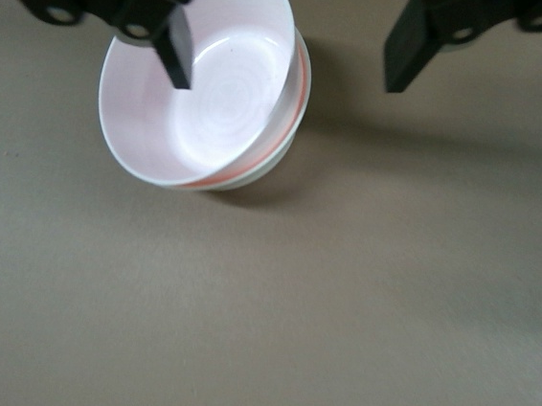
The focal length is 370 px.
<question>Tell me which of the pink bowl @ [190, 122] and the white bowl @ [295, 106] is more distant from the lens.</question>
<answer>the pink bowl</answer>
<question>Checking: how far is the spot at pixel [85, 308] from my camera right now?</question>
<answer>about 228mm</answer>
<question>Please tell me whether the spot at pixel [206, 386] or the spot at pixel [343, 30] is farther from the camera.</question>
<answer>the spot at pixel [343, 30]</answer>
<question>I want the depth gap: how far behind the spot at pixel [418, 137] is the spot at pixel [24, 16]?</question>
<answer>about 69mm</answer>
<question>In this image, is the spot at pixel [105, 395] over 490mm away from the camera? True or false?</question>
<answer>false</answer>
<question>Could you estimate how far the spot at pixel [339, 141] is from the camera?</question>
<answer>about 225mm</answer>
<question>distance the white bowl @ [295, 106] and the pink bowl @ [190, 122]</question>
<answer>about 74mm</answer>
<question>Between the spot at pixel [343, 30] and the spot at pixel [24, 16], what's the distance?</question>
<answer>about 246mm</answer>
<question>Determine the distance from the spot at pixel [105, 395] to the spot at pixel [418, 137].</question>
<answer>about 238mm</answer>
